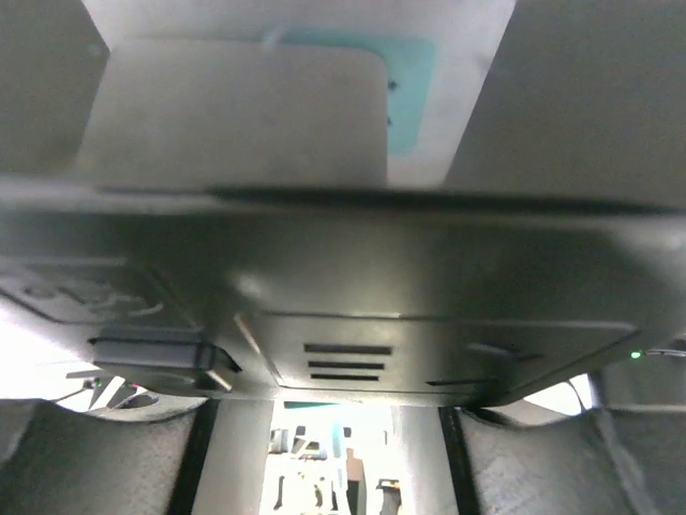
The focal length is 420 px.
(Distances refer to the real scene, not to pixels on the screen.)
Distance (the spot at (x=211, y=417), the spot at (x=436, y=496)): 4 cm
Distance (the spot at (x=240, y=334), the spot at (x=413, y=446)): 6 cm
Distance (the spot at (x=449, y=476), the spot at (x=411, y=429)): 3 cm
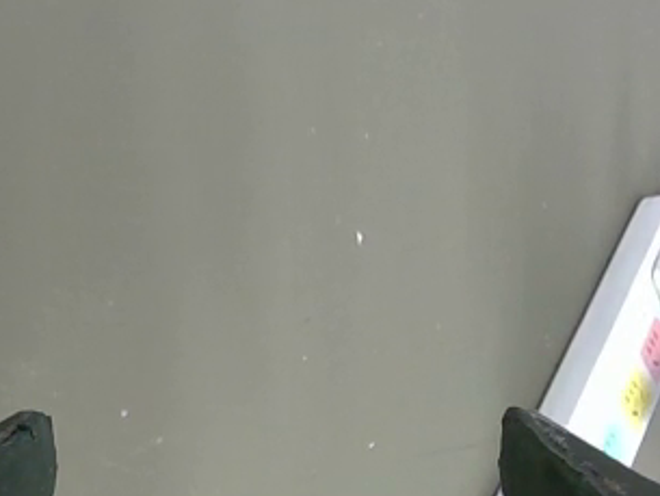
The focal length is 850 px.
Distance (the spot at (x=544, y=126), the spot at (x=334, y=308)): 21 cm
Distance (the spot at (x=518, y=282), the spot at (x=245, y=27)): 24 cm
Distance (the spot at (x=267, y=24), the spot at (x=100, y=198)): 12 cm
